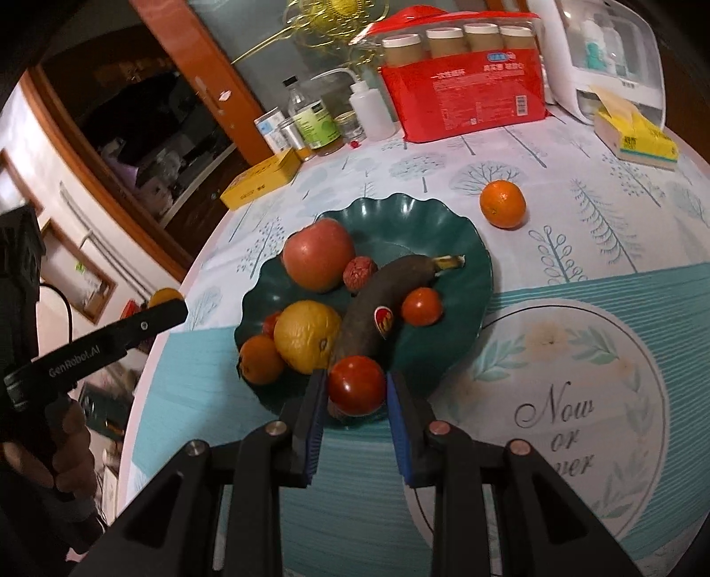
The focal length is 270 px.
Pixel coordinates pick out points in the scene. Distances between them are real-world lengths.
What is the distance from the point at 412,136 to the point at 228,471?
19.09 inches

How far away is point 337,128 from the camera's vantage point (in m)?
0.49

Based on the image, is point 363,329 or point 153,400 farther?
point 153,400

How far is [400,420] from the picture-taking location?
3.38 inches

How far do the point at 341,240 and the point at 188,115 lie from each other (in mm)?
2262

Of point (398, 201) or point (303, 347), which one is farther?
point (398, 201)

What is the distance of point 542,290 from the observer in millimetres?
178

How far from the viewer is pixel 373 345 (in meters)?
0.18

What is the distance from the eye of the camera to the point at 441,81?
0.28m

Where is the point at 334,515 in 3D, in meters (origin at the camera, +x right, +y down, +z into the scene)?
(-0.015, 0.146, 0.147)

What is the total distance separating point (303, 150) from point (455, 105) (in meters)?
0.35

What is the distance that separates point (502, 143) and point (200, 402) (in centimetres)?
53.6

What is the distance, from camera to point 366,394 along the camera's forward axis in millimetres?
112

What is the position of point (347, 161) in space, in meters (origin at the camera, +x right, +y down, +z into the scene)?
(-0.017, -0.269, 0.455)

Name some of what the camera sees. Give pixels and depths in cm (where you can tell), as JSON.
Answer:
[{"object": "tissue box", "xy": [637, 135]}, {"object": "small tomato", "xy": [356, 385], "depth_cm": 11.2}, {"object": "small tangerine", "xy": [261, 358], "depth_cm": 19.6}, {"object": "green plate", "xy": [481, 284], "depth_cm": 18.2}, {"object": "red date", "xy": [358, 274], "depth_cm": 22.1}]

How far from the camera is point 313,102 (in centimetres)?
44.1

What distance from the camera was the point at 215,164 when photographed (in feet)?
4.52

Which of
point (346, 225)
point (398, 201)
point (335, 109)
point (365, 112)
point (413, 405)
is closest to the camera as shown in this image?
point (413, 405)
